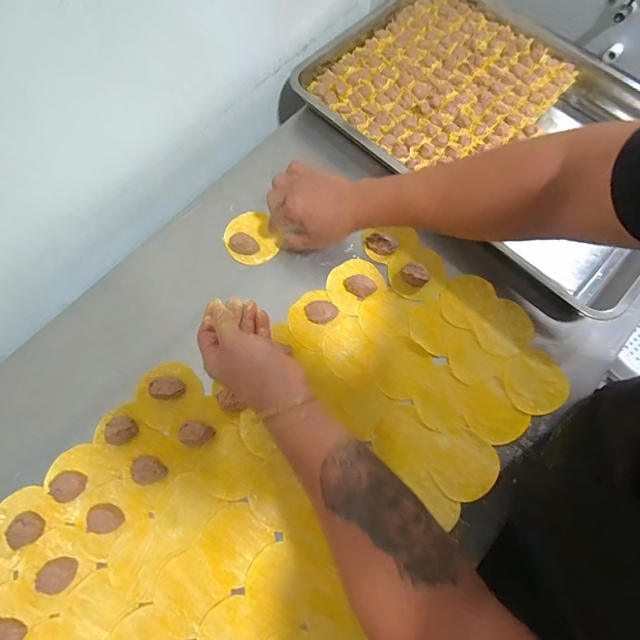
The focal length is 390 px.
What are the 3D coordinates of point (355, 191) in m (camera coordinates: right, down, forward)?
(0.043, -0.153, 0.459)

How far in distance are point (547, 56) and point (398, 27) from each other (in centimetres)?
25.5

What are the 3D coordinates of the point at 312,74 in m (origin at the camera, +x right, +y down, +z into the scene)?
(-0.012, -0.409, 0.644)

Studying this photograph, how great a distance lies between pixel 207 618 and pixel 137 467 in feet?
0.601

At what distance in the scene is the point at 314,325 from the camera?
0.532m

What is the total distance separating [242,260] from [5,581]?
1.539 feet

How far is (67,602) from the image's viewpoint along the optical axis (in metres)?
0.432

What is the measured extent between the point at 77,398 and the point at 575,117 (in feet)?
3.203

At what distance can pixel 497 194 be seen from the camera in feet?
1.242

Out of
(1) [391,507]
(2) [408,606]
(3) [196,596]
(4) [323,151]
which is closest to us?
(2) [408,606]

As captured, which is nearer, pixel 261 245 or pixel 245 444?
pixel 245 444

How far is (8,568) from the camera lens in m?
0.442

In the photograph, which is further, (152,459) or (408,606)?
(152,459)

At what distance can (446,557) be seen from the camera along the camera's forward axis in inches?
11.74

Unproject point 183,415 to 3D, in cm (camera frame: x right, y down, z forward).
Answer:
(-17.5, 12.3, 49.9)

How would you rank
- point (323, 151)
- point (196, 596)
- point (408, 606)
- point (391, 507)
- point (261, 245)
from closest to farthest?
point (408, 606)
point (391, 507)
point (196, 596)
point (261, 245)
point (323, 151)

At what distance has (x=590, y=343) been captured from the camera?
20.72 inches

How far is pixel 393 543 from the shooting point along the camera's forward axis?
293mm

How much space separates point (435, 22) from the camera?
2.215ft

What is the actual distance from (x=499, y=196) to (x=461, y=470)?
32.2 centimetres

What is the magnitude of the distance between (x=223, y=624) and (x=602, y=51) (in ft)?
3.623

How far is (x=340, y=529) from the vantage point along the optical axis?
1.020 feet

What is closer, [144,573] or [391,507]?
[391,507]
